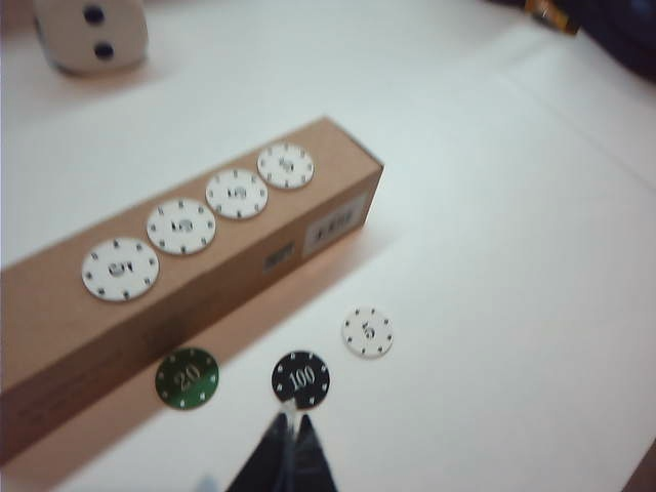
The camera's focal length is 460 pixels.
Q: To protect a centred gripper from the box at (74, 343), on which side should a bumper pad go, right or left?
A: left
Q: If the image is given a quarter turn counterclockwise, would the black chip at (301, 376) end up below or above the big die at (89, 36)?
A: above
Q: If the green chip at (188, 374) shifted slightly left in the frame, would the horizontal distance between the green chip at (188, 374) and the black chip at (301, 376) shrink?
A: no
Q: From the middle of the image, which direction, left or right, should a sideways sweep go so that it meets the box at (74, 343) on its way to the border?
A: left
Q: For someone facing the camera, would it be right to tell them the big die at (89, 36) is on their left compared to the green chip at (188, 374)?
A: no
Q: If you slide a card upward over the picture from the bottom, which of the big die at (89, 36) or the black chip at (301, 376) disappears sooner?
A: the black chip
